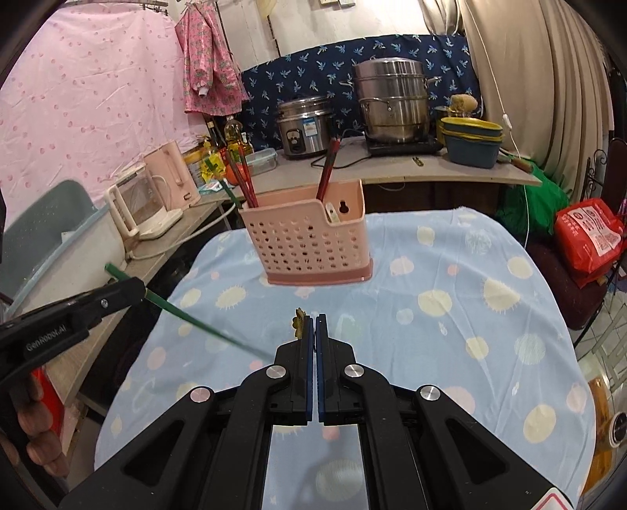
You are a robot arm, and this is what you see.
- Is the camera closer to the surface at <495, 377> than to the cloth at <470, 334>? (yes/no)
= yes
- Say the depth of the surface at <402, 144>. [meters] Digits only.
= 0.754
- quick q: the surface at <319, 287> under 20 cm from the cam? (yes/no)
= no
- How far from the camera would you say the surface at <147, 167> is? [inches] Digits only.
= 24.0
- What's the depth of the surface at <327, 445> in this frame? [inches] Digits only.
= 8.0
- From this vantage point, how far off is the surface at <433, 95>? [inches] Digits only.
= 32.3
